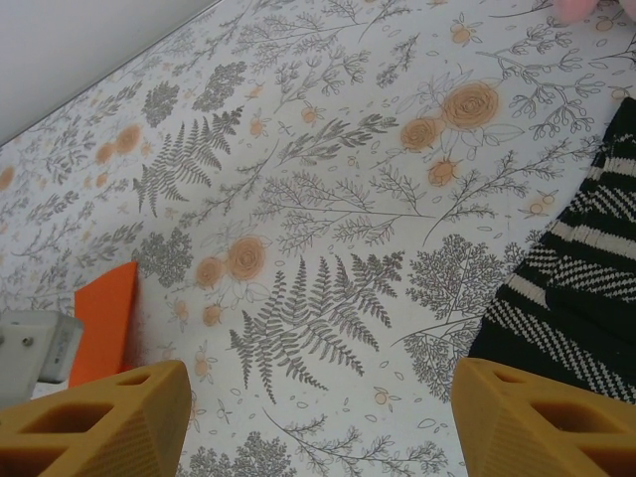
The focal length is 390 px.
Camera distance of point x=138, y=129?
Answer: around 467 millimeters
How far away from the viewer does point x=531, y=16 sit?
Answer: around 288 millimeters
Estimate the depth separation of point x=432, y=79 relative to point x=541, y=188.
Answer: around 59 millimeters
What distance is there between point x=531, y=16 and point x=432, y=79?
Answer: around 80 millimeters
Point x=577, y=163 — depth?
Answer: around 245 millimeters
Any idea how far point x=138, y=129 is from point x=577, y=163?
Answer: around 447 millimeters
